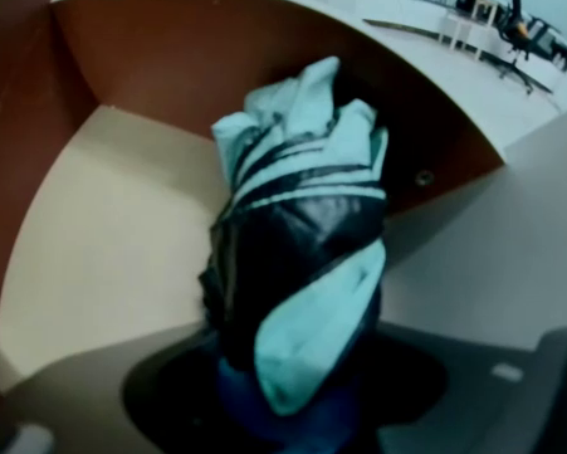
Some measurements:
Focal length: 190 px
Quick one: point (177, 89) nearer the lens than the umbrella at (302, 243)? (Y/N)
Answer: N
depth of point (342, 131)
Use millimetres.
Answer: 67 mm
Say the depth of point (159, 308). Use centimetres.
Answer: 9.1 cm
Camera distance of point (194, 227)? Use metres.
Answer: 0.106 m
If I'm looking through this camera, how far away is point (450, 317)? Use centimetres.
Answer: 7.8 cm
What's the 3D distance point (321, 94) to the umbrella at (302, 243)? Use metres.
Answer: 0.061 m
